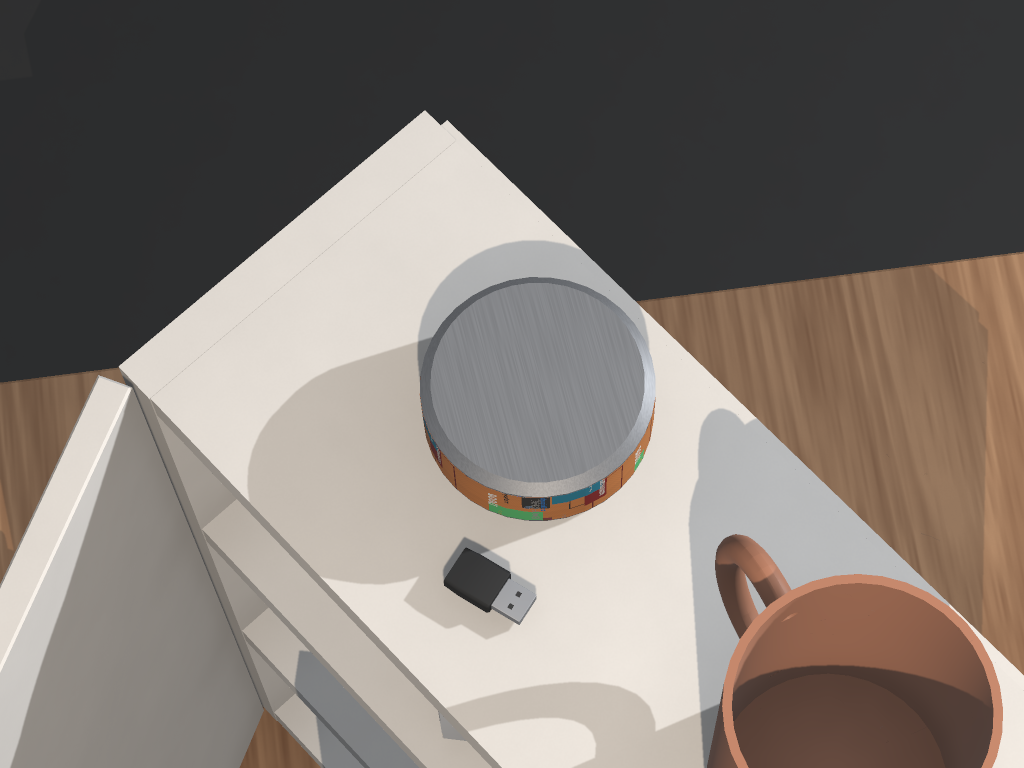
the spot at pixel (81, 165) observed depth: 2444 mm
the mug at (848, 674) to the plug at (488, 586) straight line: 132 mm
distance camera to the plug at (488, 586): 988 mm
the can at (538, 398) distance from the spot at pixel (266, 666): 446 mm
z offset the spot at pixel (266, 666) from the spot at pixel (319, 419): 367 mm
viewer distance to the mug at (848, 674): 977 mm
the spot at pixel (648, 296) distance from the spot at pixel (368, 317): 1365 mm
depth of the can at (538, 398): 985 mm
